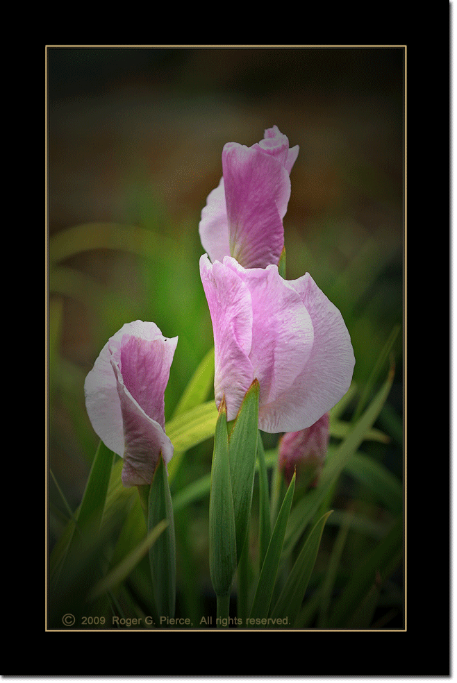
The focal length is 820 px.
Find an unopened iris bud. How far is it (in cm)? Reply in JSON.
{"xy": [305, 451], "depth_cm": 35.0}
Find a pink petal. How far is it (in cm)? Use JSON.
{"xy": [275, 334], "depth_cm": 30.5}
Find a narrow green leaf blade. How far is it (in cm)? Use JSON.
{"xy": [221, 512], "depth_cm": 32.4}
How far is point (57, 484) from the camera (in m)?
0.362
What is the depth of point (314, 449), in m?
0.350
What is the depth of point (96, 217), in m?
0.365
